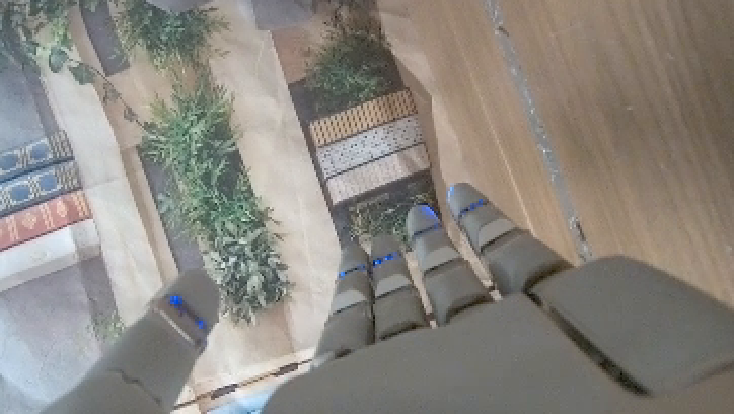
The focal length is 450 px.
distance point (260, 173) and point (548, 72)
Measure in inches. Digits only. 14.3
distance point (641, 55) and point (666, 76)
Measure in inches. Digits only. 0.5
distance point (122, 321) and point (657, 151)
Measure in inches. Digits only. 21.4
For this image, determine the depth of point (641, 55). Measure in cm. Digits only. 14.1
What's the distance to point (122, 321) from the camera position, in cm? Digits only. 52.1
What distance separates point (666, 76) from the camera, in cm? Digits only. 13.3
